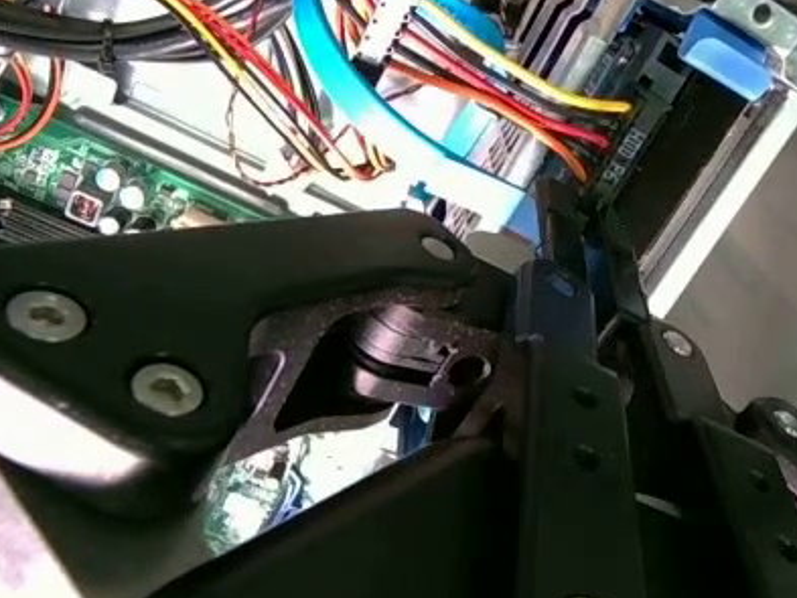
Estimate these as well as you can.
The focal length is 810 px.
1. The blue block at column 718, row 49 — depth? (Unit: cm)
14.1
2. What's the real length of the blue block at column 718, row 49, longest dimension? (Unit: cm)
1.7
